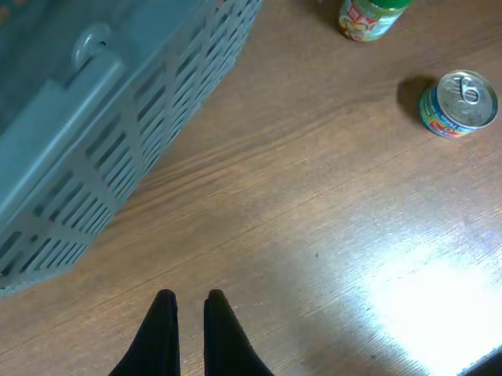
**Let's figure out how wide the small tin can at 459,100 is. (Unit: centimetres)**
8.5

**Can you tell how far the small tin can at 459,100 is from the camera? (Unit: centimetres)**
39.6

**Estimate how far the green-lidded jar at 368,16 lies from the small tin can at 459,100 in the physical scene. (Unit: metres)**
0.147

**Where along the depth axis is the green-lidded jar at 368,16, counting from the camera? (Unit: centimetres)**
40.4

